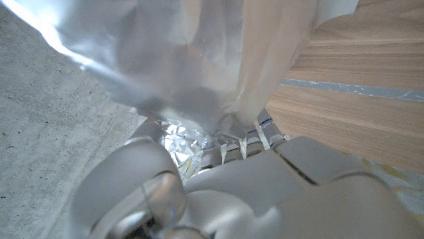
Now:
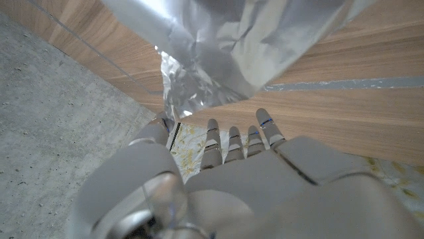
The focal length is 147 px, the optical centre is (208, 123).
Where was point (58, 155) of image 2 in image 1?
[47, 123]
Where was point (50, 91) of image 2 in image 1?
[35, 54]
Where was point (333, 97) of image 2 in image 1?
[320, 96]
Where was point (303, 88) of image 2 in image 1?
[293, 85]
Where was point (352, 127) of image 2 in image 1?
[333, 125]
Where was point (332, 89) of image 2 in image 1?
[319, 90]
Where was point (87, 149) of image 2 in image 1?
[77, 119]
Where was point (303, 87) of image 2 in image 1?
[294, 83]
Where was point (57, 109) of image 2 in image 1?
[43, 75]
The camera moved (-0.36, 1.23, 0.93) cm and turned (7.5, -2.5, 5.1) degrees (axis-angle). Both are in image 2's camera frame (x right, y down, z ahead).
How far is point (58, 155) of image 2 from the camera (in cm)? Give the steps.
In image 1: (47, 123)
Lens distortion: small
Corrected for the turn = (47, 123) rotated by (-7.5, 2.5, -5.1) degrees = (60, 156)
Shift in x = 60 − 58 = 2 px, too small to triangulate
Estimated depth ≈ 53.7 cm
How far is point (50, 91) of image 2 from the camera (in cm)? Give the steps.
In image 1: (35, 54)
Lens distortion: small, but non-square pixels can throw off triangulation
Estimated depth ≈ 51.2 cm
